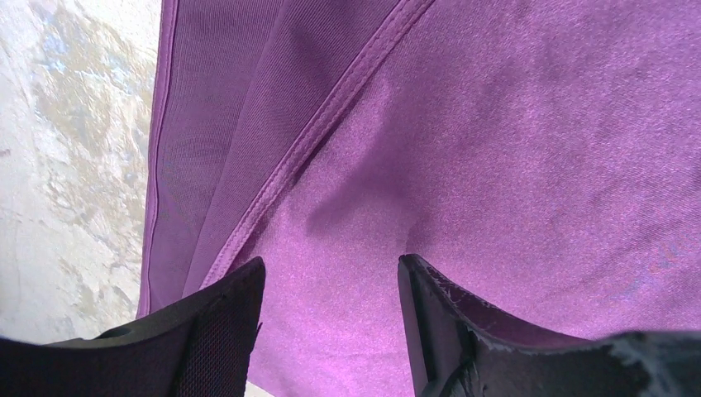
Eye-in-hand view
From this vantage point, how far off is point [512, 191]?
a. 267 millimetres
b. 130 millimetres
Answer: b.
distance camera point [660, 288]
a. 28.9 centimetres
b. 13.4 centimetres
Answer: b.
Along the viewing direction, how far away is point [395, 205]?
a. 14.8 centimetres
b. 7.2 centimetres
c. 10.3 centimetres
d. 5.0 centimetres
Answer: a.
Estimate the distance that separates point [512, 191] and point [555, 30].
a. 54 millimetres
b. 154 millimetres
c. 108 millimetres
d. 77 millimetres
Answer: a.
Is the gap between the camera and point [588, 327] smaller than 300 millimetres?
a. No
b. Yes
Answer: b.
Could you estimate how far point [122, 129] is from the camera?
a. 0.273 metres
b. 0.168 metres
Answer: b.
